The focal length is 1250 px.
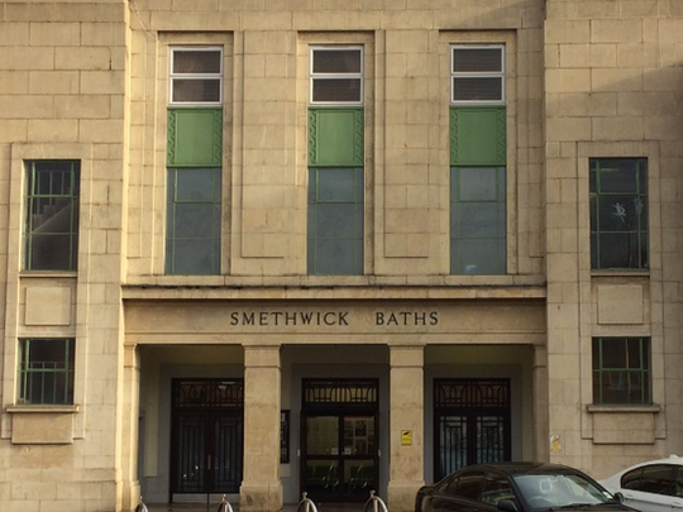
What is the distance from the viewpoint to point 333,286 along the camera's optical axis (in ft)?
81.9

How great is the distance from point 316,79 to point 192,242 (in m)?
4.28

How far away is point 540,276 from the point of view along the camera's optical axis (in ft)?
82.2

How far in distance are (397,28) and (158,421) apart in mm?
10052

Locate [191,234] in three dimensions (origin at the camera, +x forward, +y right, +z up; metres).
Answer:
(25.68, -3.07, 0.44)

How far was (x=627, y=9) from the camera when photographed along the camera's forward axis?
2523 cm

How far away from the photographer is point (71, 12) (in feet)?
83.6

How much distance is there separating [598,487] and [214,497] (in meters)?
12.7

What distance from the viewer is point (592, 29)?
25.1 meters

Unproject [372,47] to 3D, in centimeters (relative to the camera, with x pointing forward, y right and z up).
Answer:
(2608, 65, 437)

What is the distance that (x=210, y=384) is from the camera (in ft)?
91.9

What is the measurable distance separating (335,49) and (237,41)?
2066 millimetres

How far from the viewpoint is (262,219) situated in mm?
25336

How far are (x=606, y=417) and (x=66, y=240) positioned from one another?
11265mm

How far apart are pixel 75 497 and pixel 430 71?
36.3 ft

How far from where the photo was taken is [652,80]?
985 inches

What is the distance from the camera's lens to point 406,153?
25516mm

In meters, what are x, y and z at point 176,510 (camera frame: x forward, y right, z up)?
(26.15, -3.43, -5.30)
